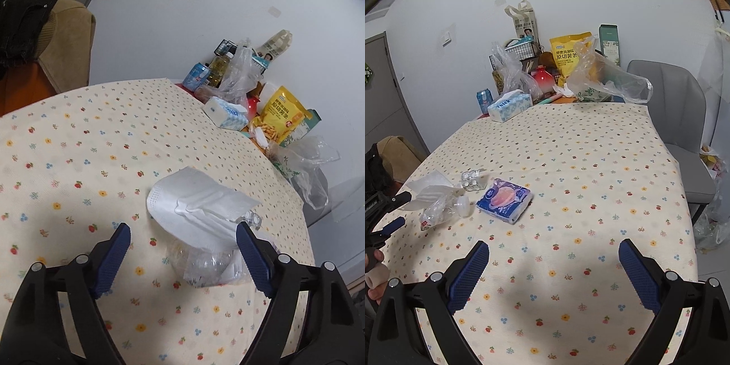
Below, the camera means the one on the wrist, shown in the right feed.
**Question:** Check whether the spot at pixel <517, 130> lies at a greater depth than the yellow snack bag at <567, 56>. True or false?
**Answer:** False.

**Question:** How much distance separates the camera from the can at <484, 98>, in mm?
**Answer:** About 647 mm.

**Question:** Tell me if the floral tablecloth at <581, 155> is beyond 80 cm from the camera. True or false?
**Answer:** False.

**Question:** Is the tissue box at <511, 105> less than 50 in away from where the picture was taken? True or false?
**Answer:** True.

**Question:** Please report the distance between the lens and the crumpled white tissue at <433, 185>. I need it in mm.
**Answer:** About 233 mm.

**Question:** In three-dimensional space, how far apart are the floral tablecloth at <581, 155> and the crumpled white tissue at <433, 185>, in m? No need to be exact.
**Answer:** About 0.26 m.

